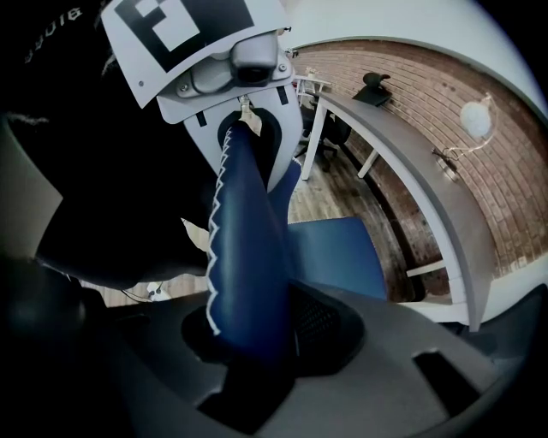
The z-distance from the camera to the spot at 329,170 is 128.8 cm.
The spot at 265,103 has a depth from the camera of 8.2 cm.
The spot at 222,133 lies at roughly 9.7 cm from the camera.
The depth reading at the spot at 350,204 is 107.6 cm.
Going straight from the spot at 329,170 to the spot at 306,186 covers 38.1 cm.
